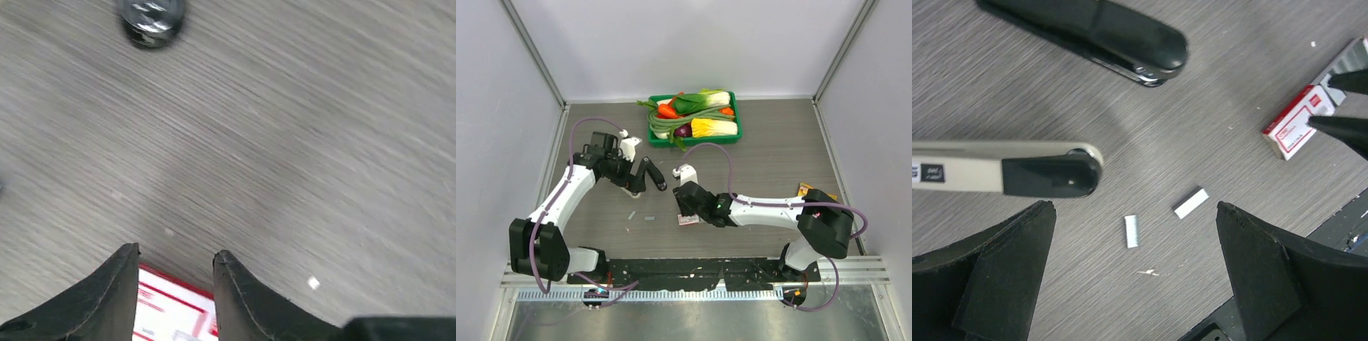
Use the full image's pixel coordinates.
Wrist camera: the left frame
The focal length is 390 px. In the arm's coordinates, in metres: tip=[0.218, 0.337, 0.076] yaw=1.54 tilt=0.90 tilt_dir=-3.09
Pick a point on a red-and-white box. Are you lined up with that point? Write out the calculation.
Red-and-white box: pixel (178, 326)
Where the gripper would land if lowered straight down: (188, 245)
Error right in the image ≈ -0.004 m
Error up in the image ≈ -0.040 m
Image right, in the arm's axes = (cos(yaw), sin(yaw)) = (cos(1.54), sin(1.54)) = (0.031, 1.000)
Image up, in the arm's axes = (-sin(yaw), cos(yaw)) = (-1.000, 0.031)
Move = error right × image right + error up × image up = -0.004 × (0.031, 1.000) + (-0.040) × (-1.000, 0.031) = (0.040, -0.005) m
New position = tip + move = (0.218, 0.337) + (0.040, -0.005) = (0.258, 0.332) m
Distance to move = √(0.040² + (-0.005)²) = 0.040 m
Lined up (within 0.02 m)? 0.040 ≥ 0.02, so no
